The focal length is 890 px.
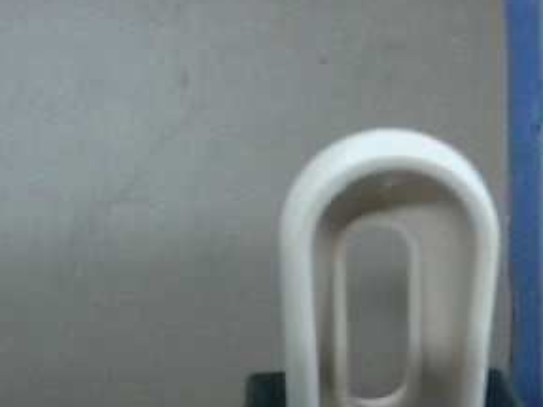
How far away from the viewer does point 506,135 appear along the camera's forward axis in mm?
252

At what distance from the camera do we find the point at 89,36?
0.256 metres

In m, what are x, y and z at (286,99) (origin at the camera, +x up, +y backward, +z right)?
(0.030, -0.254, 0.004)

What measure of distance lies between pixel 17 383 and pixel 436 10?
0.159 metres

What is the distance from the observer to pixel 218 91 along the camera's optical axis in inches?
10.01

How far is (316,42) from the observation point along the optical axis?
25.4 cm

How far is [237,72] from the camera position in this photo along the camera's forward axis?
25.4cm

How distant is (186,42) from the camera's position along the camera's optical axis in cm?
25.5

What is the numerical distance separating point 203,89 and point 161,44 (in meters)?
0.018

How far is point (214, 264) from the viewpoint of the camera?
25.3 centimetres

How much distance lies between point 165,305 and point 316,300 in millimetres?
118

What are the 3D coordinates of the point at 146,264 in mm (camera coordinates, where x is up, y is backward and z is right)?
(-17, -253, -35)

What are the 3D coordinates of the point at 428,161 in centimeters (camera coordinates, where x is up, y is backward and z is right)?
(0.6, -12.9, 2.3)

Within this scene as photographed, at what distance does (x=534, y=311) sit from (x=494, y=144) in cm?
4.9

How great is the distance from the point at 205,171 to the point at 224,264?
0.027 meters

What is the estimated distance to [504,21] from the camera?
25.3 cm

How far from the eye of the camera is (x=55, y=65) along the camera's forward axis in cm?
25.6
